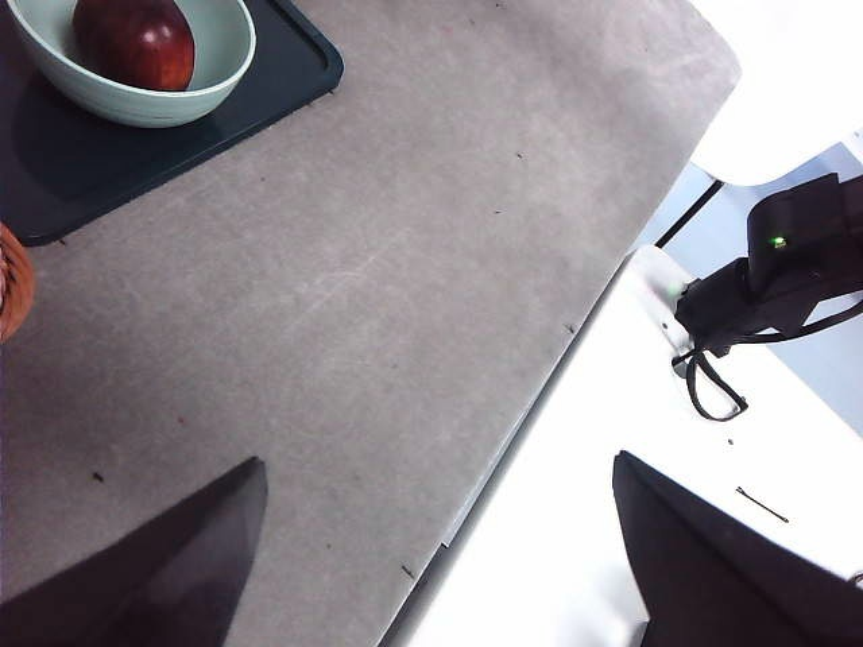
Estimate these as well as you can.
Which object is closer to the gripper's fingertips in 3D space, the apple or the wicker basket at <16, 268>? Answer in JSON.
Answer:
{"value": "wicker basket"}
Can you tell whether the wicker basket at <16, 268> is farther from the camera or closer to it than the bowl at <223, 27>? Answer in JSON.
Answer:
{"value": "closer"}
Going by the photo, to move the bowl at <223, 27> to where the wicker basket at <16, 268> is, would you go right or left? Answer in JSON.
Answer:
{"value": "left"}
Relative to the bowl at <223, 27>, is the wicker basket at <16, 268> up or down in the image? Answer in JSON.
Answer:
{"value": "down"}
